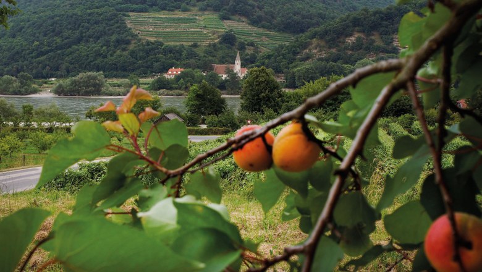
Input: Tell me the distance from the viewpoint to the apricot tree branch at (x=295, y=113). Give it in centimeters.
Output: The apricot tree branch at (x=295, y=113) sits about 44.1 centimetres away.
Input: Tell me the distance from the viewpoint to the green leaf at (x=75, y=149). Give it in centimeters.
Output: The green leaf at (x=75, y=149) sits about 46.3 centimetres away.
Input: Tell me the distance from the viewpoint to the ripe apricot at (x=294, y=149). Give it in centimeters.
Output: The ripe apricot at (x=294, y=149) sits about 45.2 centimetres away.
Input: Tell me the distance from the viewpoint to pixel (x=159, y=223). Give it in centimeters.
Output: Pixel (x=159, y=223) sits about 41.9 centimetres away.
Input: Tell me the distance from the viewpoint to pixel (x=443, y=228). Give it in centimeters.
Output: Pixel (x=443, y=228) sits about 40.9 centimetres away.
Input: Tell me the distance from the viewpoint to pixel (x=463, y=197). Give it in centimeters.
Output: Pixel (x=463, y=197) sits about 43.9 centimetres away.
